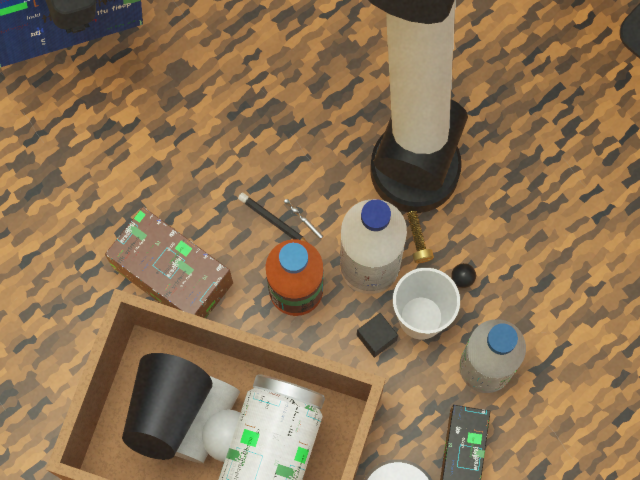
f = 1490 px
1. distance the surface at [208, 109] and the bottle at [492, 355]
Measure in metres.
0.47 m
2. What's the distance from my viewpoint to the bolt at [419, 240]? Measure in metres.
1.69 m
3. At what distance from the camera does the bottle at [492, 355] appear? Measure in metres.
1.53 m
